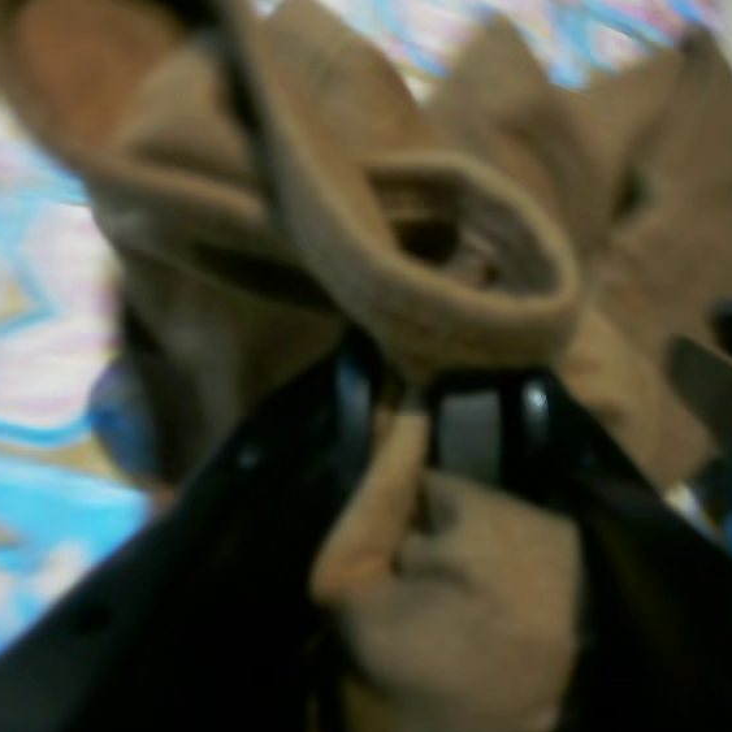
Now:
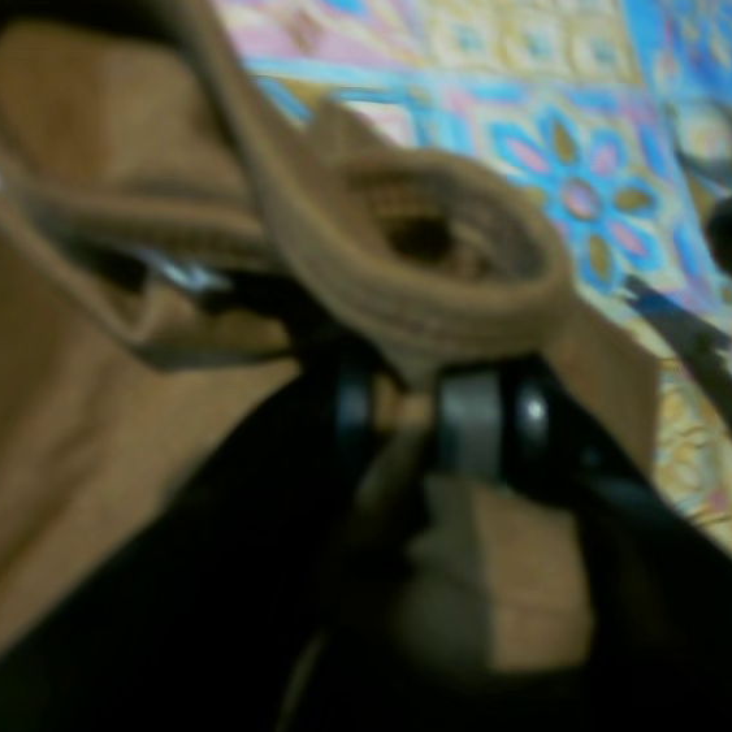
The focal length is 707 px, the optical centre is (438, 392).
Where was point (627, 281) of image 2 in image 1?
out of view
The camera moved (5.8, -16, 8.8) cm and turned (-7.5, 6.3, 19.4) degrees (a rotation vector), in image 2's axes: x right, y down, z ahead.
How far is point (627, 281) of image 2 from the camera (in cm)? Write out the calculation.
Same point in image 1: out of view, so can't triangulate
Depth by eye ~ 26.8 cm
